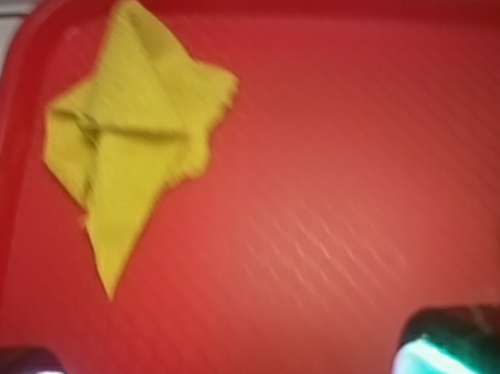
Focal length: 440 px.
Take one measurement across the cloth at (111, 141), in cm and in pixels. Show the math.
True size ~ 7.8 cm
Edge pixels: (53, 99), (172, 185)
Size in pixels = sqrt((172 - 53)**2 + (185 - 99)**2) = 147 px
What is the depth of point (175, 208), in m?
0.22
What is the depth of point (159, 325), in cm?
20.6
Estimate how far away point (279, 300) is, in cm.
20.6
